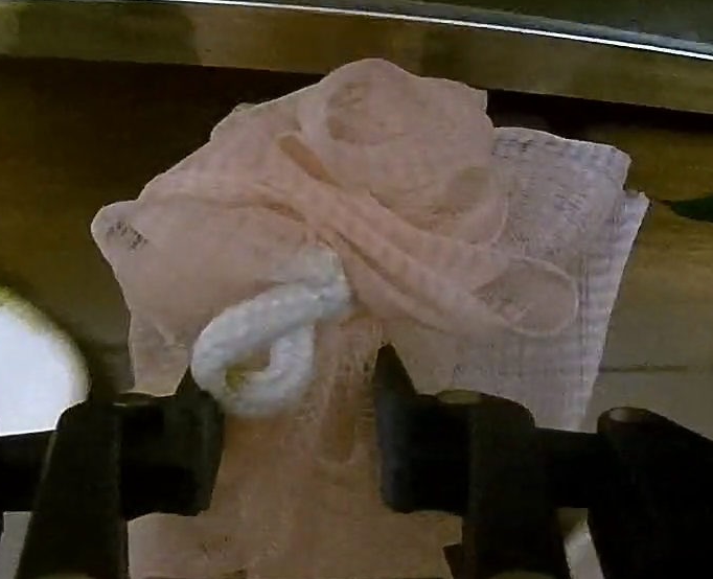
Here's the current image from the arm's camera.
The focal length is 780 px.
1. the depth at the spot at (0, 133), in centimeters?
24.3 cm
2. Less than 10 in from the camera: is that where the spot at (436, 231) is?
yes
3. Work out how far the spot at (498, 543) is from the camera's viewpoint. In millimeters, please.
73 mm
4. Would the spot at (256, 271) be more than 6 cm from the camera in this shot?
yes
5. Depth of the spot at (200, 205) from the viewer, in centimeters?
14.0 cm
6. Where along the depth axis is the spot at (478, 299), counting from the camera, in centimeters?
14.4 cm
